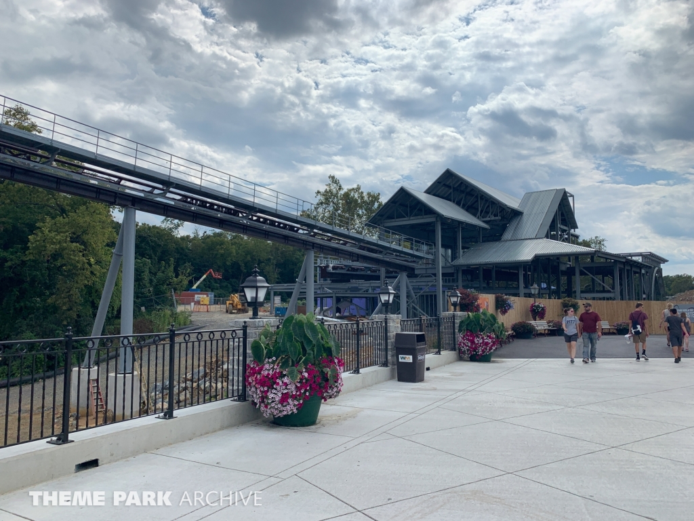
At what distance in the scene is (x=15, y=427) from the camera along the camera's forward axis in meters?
11.3

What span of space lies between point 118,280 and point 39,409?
1921 centimetres

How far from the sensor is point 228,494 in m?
4.70

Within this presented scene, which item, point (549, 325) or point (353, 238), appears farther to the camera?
point (353, 238)

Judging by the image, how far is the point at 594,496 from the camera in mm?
4621

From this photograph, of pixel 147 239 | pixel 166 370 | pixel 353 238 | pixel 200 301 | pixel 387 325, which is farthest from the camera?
pixel 200 301

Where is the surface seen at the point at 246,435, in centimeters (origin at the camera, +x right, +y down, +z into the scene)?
(-129, 225, 682)

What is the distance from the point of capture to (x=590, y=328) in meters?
14.9

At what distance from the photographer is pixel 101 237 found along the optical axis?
101 feet

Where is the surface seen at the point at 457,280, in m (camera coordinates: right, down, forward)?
(9.04, 1.63, 43.28)

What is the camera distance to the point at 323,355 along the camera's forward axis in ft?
24.6

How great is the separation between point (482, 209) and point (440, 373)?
1438 inches

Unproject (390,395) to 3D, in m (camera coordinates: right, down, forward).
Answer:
(0.81, 2.54, 10.01)

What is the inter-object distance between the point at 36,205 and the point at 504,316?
28.3 meters

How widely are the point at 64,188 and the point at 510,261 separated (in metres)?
31.5

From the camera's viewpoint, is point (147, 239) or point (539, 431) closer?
point (539, 431)

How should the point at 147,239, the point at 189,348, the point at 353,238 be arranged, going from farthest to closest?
the point at 147,239 → the point at 353,238 → the point at 189,348

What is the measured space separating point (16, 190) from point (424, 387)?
29991 millimetres

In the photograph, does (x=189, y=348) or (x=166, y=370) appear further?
(x=189, y=348)

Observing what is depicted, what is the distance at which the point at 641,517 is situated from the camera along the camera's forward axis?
4168 millimetres

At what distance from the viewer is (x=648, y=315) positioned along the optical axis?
3127cm

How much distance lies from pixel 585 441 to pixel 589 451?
44 centimetres

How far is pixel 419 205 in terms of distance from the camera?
44.3 metres
